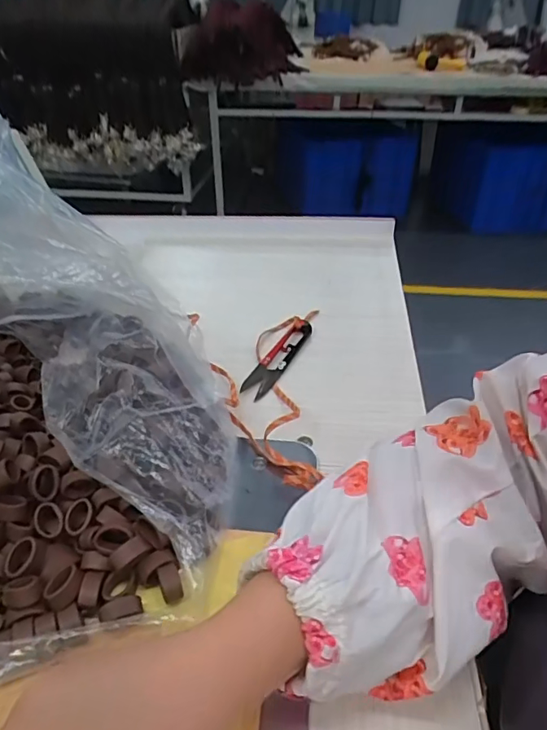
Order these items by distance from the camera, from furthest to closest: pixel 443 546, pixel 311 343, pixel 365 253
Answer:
pixel 365 253, pixel 311 343, pixel 443 546

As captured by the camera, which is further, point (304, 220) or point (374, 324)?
point (304, 220)

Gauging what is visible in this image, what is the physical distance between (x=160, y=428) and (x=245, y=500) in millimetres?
69

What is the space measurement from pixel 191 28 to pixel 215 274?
6.278 feet

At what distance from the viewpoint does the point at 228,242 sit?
0.62m

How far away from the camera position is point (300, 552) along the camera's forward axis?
0.21 meters

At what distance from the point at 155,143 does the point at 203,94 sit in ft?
1.00

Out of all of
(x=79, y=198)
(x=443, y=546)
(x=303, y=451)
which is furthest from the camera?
(x=79, y=198)

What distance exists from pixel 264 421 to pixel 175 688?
0.22 m

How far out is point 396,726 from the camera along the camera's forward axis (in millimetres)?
228

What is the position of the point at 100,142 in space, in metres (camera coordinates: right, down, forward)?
(-0.797, -1.025, 2.346)

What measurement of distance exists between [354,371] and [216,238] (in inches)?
11.27

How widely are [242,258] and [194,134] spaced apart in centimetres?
200.2

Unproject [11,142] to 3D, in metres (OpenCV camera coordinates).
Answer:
(-0.279, -0.237, 0.543)

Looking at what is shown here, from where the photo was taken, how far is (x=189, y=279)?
1.817ft

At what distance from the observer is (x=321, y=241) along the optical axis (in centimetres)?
61.5

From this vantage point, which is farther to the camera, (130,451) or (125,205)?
(125,205)

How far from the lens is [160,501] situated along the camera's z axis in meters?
0.29

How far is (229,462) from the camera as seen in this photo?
33.4 centimetres

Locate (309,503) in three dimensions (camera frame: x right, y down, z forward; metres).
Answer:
(0.017, 0.064, 0.237)

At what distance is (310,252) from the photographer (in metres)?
0.60

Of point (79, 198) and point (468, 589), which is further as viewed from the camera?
point (79, 198)

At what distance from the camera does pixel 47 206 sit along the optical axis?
0.36m
